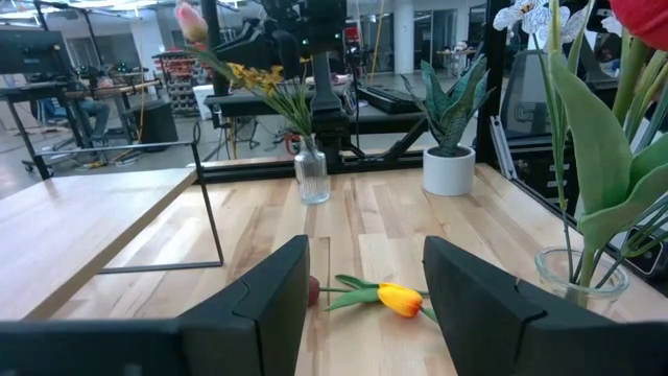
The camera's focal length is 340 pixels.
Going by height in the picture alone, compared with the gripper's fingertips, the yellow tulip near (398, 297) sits lower.
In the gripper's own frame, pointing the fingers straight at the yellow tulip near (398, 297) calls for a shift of 5.9 cm to the right and 18.9 cm down.
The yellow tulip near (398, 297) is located 30.0 cm from the end effector's fingertips.
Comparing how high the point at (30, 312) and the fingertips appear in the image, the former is lower.
